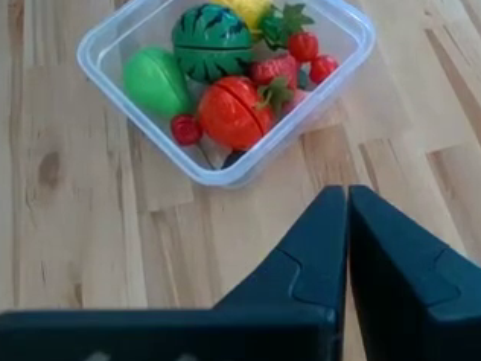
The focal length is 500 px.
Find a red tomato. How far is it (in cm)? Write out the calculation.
Pixel: (235, 119)
Edges: (208, 87), (259, 138)
Size in the image = sqrt((259 - 208)^2 + (138 - 87)^2) = 72 px
True size: about 5.1 cm
Depth = focal length * true size / size in the image = 500 * 5.1 / 72 = 35.4 cm
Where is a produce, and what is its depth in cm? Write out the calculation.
Pixel: (210, 34)
Edges: (176, 52), (249, 31)
Size in the image = sqrt((249 - 176)^2 + (52 - 31)^2) = 76 px
True size: about 5.8 cm
Depth = focal length * true size / size in the image = 500 * 5.8 / 76 = 38.2 cm
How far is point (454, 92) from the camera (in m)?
0.407
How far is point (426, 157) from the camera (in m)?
0.382
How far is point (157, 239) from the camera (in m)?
0.361
